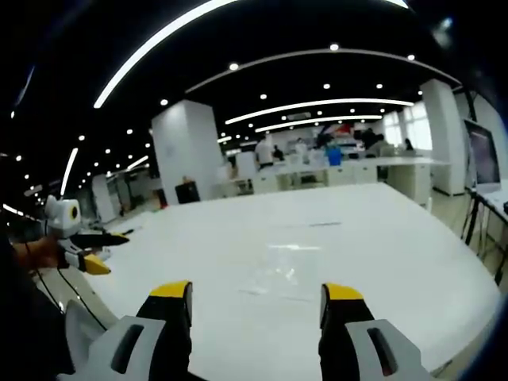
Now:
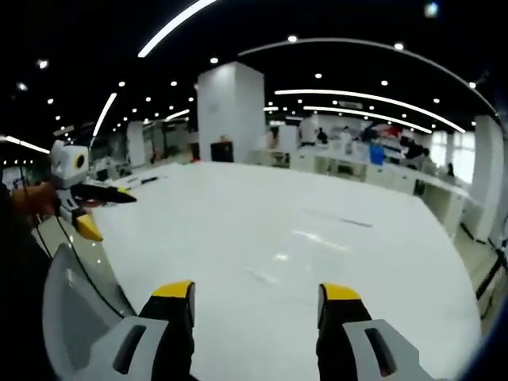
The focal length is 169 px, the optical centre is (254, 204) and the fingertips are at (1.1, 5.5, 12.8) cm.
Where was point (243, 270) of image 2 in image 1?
[234, 290]
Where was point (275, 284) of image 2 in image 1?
[266, 294]
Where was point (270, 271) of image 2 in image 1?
[257, 285]
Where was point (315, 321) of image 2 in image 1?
[317, 320]
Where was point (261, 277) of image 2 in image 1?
[251, 291]
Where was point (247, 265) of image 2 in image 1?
[236, 285]
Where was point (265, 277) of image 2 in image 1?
[254, 290]
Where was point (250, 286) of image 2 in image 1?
[244, 301]
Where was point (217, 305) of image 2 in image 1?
[214, 323]
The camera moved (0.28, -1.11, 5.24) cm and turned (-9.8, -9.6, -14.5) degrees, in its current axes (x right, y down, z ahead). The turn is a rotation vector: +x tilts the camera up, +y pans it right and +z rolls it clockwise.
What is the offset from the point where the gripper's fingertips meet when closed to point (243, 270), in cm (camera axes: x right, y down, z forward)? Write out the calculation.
Match in image 1: (234, 290)
Lens distortion: too large to triangulate
Depth by eye ≈ 34.0 cm
Right of the camera ≈ -2.4 cm
Down from the camera ≈ 14.0 cm
Offset = (right, down, depth) - fingertips = (-2.4, 14.0, 34.0) - (1.1, 5.5, 12.8) = (-3.5, 8.5, 21.2) cm
Would closing now pinch that exact spot? no
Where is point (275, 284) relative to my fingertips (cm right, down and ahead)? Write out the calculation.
Match in image 1: (266, 294)
Lens distortion: too large to triangulate
Depth by eye ≈ 30.2 cm
Right of the camera ≈ 4.1 cm
Down from the camera ≈ 15.7 cm
Offset = (right, down, depth) - fingertips = (4.1, 15.7, 30.2) - (1.1, 5.5, 12.8) = (3.0, 10.2, 17.4) cm
Would closing now pinch that exact spot? no
